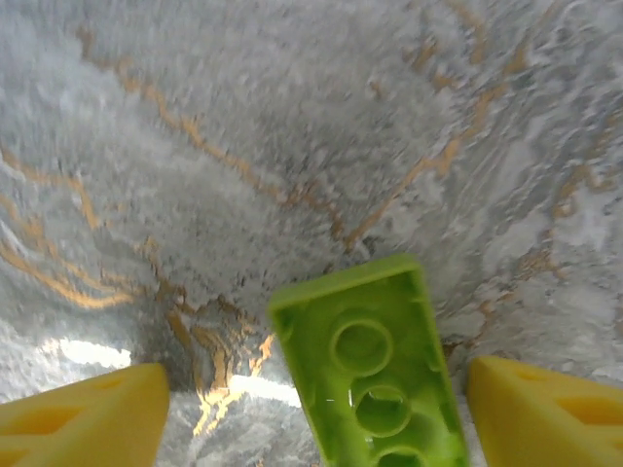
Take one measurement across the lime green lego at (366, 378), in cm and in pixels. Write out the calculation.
Actual size ~ 3.3 cm
Endpoints: (300, 396), (441, 358)
Size in the image = sqrt((441 - 300)**2 + (396 - 358)**2) = 146 px
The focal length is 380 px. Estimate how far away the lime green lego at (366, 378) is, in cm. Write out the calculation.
Distance from the camera = focal length * actual size / size in the image = 380 * 3.3 / 146 = 8.6 cm
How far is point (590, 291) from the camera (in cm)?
8.9
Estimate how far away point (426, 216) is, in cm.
8.6
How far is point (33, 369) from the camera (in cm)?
9.8
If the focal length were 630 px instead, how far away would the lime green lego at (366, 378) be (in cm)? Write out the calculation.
Distance from the camera = focal length * actual size / size in the image = 630 * 3.3 / 146 = 14.2 cm
